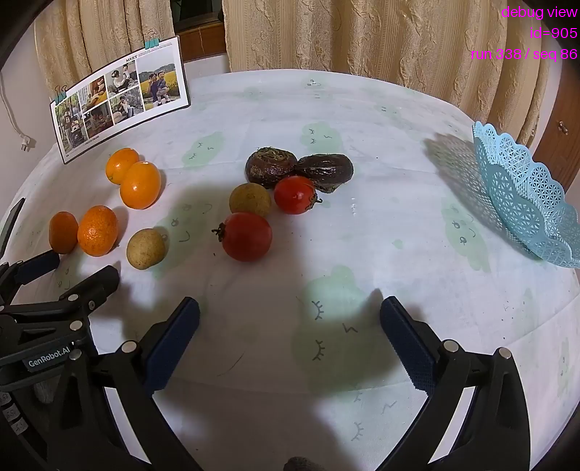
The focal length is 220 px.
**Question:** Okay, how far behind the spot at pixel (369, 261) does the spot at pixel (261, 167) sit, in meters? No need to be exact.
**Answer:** 0.03 meters

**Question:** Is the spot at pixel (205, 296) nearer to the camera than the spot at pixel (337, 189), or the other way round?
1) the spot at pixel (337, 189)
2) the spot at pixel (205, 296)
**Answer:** 2

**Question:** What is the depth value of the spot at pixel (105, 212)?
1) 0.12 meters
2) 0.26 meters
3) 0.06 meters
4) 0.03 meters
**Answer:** 1

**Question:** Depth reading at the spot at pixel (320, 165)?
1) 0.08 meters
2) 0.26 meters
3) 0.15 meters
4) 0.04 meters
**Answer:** 3

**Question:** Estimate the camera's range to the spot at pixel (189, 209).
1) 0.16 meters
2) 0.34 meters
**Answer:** 1

